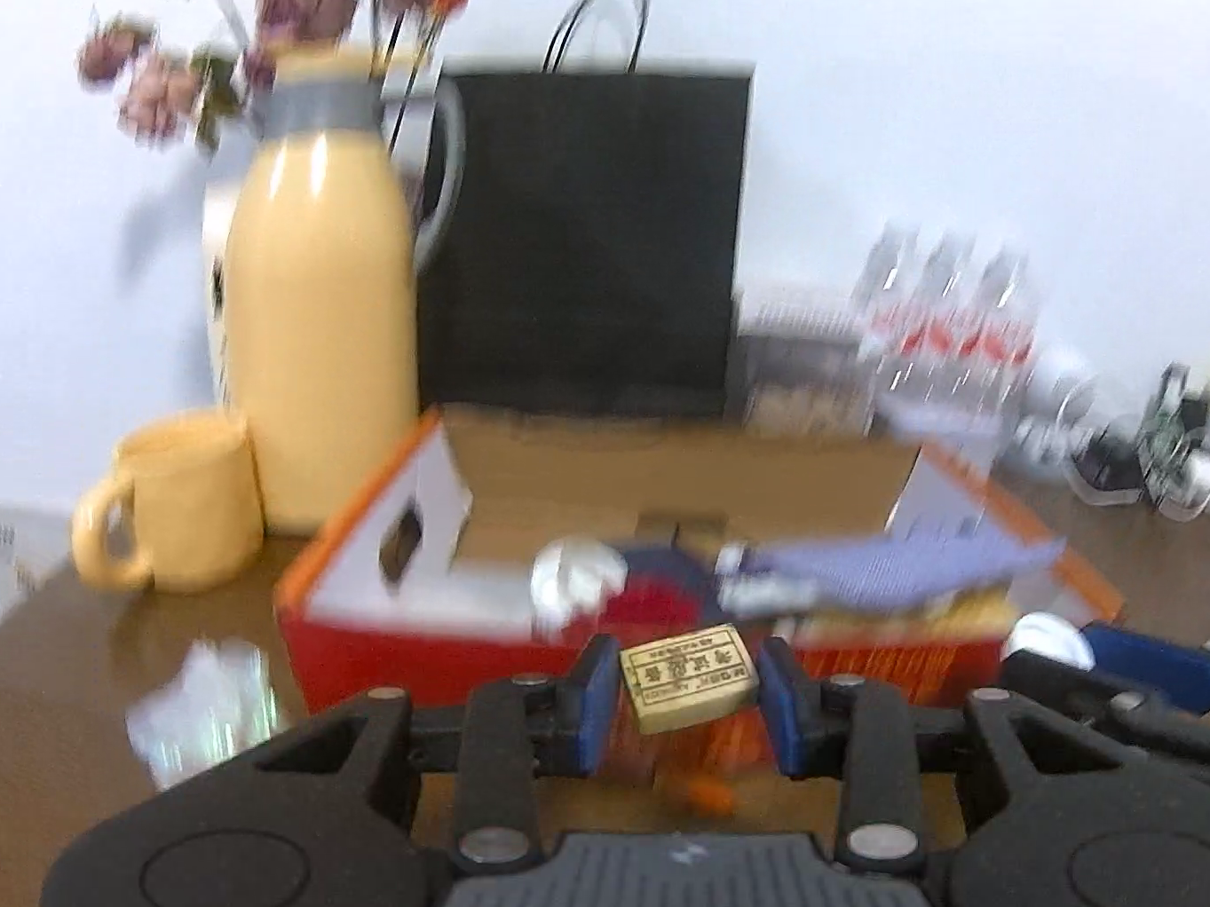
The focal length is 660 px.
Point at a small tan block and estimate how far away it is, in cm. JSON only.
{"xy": [687, 678], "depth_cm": 13.2}
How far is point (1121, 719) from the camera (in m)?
0.130
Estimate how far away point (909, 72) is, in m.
0.531
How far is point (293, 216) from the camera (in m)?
0.321
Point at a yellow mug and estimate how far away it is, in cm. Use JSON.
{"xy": [179, 485], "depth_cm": 28.6}
